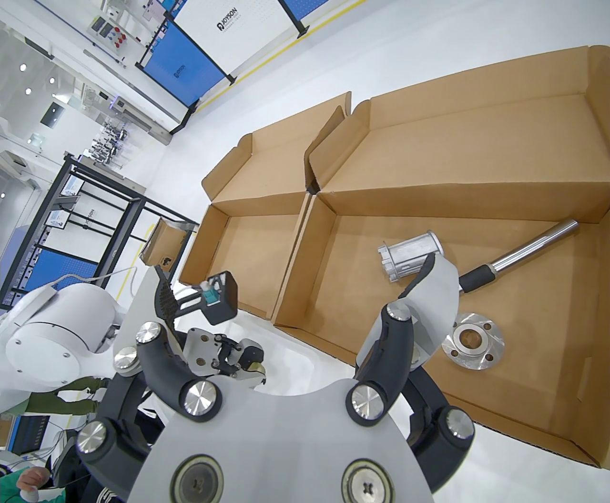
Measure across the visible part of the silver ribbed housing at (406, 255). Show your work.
Actual size ≈ 6.7 cm
Edges: (383, 266), (439, 241)
Size in the image = √((439 − 383)² + (266 − 241)²) = 61 px
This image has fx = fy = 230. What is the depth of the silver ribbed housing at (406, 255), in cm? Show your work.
Depth = focal length × actual size ÷ size in the image = 230 × 6.7 ÷ 61 = 25.3 cm
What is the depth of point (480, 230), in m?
0.258
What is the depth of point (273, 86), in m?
2.351
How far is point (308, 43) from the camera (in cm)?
226.7
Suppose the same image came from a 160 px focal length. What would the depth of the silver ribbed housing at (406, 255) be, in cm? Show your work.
Depth = focal length × actual size ÷ size in the image = 160 × 6.7 ÷ 61 = 17.6 cm
